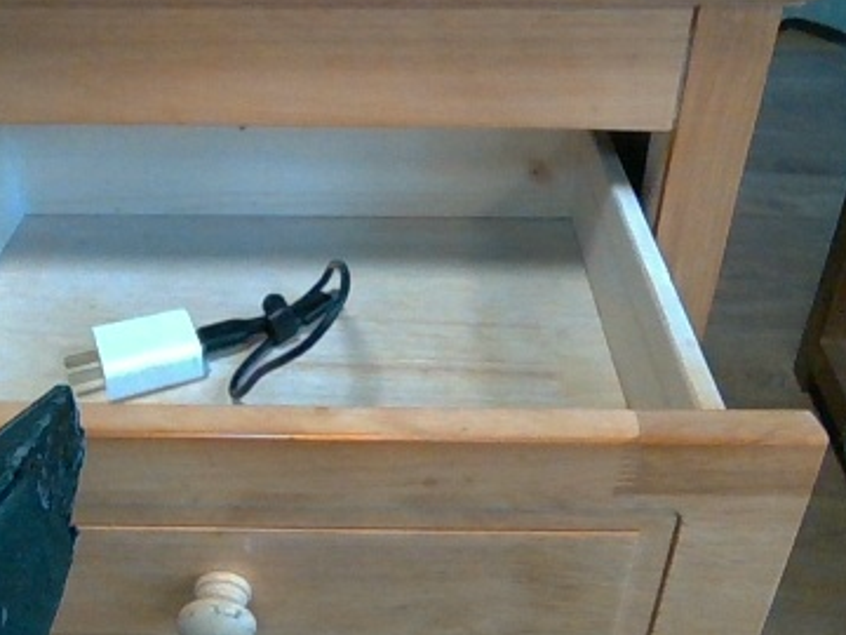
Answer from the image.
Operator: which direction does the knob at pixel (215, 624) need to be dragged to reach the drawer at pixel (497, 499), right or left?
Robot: right
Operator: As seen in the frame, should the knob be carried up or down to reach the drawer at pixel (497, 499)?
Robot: up
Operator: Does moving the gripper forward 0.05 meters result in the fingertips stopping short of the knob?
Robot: yes
